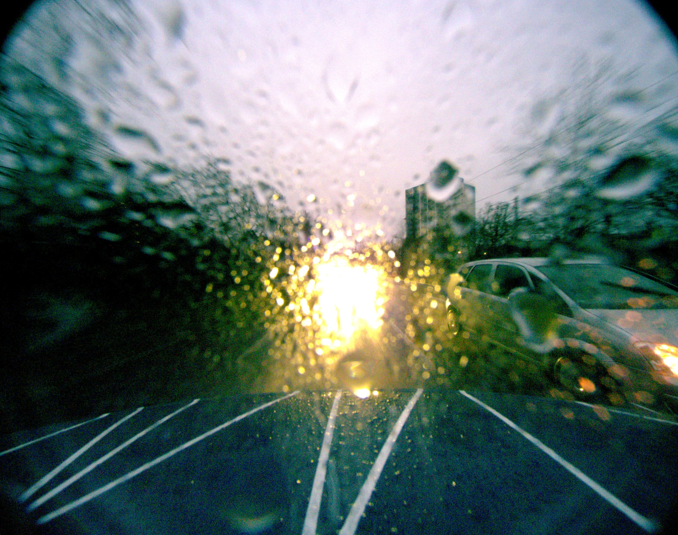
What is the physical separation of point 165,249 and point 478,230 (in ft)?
163

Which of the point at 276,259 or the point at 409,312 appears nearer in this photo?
the point at 409,312

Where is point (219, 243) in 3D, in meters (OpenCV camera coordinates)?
(-8.48, -1.71, 17.05)

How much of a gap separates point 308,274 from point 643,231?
4054 centimetres

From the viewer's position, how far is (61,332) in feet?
11.4

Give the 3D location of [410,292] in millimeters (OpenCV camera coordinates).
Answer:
(4103, 1439, 13623)

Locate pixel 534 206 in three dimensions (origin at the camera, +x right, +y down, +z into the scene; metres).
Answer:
(26.91, -8.44, 32.76)

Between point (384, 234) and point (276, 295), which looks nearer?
point (276, 295)

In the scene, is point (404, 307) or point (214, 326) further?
point (404, 307)

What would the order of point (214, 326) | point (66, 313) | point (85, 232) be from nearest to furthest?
point (66, 313) < point (214, 326) < point (85, 232)

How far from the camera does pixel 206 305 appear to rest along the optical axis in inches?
351

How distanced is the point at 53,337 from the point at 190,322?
342cm

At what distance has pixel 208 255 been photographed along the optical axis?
15.3 metres

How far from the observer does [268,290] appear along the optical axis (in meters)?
14.6

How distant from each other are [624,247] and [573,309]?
39.7m

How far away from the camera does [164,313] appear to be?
732 centimetres

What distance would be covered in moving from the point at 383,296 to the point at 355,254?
55217mm

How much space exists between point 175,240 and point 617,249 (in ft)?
148

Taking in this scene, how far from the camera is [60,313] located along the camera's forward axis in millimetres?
3490

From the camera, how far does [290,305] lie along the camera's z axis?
35.8ft

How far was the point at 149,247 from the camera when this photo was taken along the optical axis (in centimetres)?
1220

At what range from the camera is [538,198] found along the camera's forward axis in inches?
1329

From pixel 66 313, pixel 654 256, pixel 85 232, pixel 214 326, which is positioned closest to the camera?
pixel 66 313
